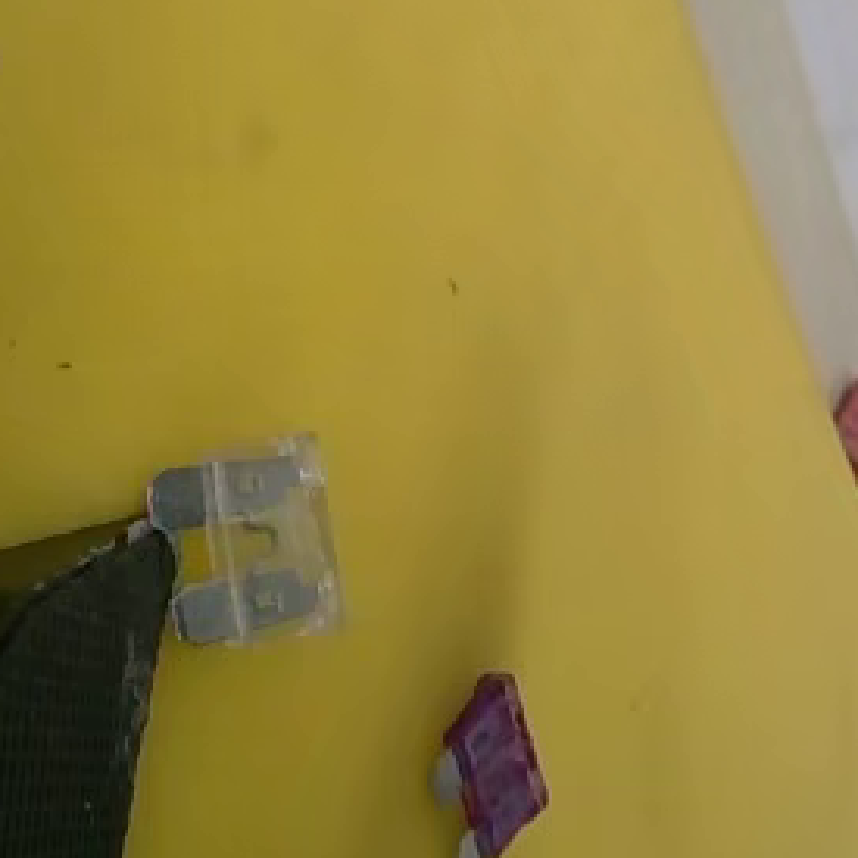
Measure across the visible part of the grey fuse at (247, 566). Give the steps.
Actual size ≈ 1.6 cm
Endpoints: (230, 453), (258, 638)
Size in the image = sqrt((258 - 230)^2 + (638 - 453)^2) = 187 px
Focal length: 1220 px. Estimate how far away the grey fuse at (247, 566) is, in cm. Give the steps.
Depth = focal length * actual size / size in the image = 1220 * 1.6 / 187 = 10.4 cm
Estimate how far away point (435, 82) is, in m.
0.159
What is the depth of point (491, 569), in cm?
15.5
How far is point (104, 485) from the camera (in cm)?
9.7
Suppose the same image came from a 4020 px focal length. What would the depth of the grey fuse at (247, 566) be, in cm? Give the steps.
Depth = focal length * actual size / size in the image = 4020 * 1.6 / 187 = 34.4 cm
